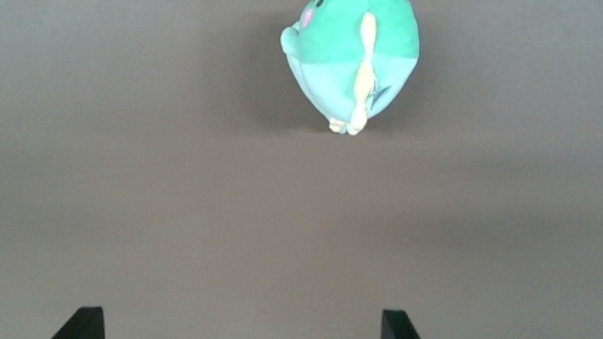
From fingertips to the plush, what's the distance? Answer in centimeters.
26.0 cm
